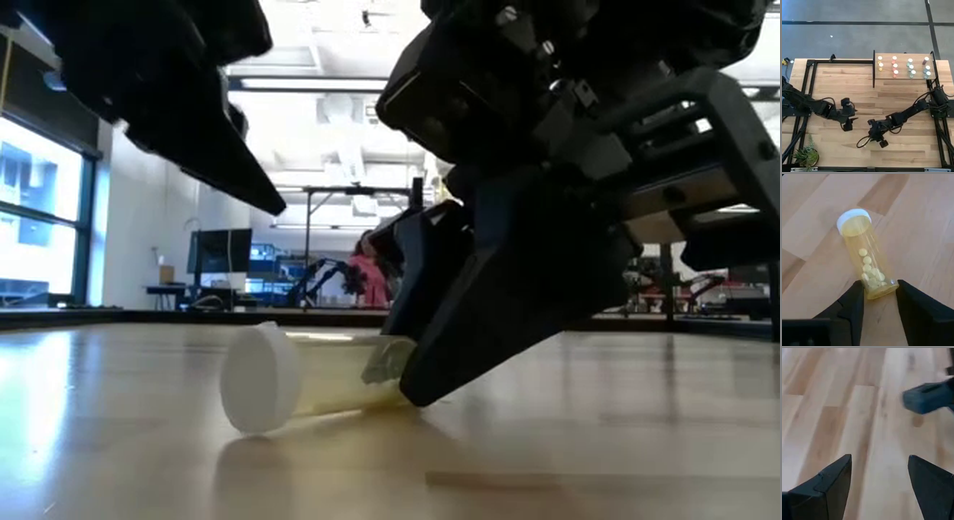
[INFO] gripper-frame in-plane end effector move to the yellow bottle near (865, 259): left 0.5 in, up 0.5 in
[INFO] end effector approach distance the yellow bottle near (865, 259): 0.7 in
